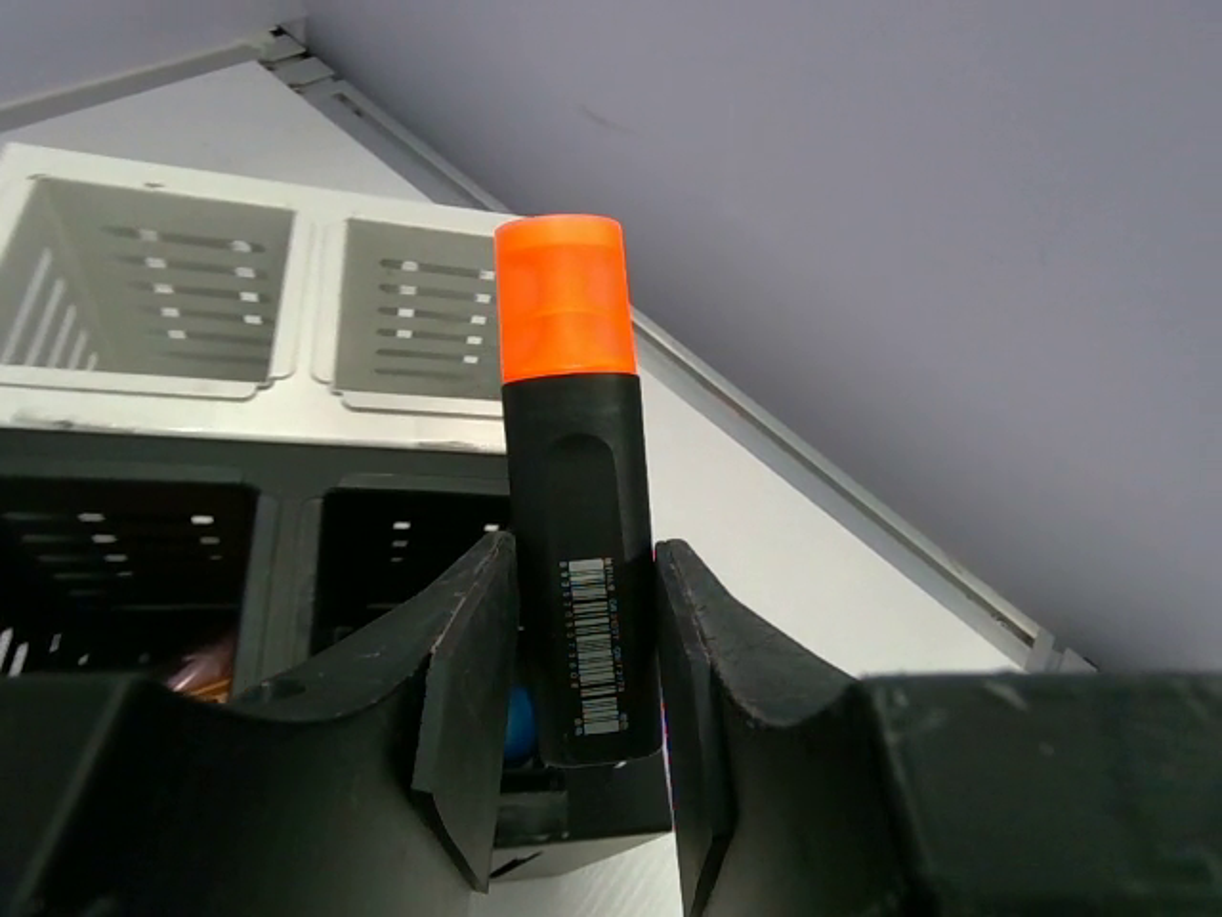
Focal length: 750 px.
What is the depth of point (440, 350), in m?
0.319
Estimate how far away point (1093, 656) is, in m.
0.442
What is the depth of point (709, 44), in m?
0.377
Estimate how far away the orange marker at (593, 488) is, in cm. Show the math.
Physical span: about 2.5 cm
Edge pixels: (512, 495), (646, 484)
Apparent span = sqrt((646 - 512)^2 + (495 - 484)^2) = 134 px
Distance = focal length * physical span / apparent span = 750 * 2.5 / 134 = 14.0 cm
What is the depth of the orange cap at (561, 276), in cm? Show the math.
Physical span: about 3.1 cm
Edge pixels: (557, 217), (569, 373)
Apparent span = sqrt((569 - 557)^2 + (373 - 217)^2) = 156 px
Distance = focal length * physical span / apparent span = 750 * 3.1 / 156 = 14.9 cm
